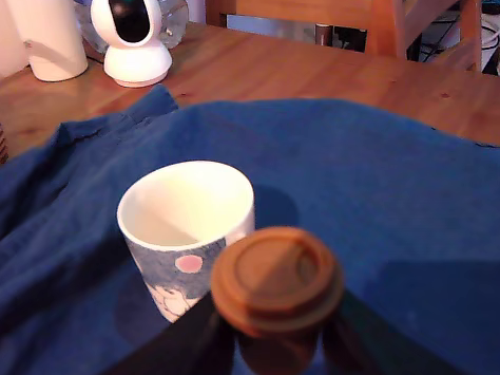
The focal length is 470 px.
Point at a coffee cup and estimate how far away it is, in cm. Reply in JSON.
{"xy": [187, 231], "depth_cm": 32.3}
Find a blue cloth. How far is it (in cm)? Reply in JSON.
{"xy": [422, 202], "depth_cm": 36.6}
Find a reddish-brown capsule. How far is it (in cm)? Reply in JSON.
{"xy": [277, 286], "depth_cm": 10.2}
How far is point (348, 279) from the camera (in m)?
0.318
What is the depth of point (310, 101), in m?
0.452
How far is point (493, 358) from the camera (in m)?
0.272
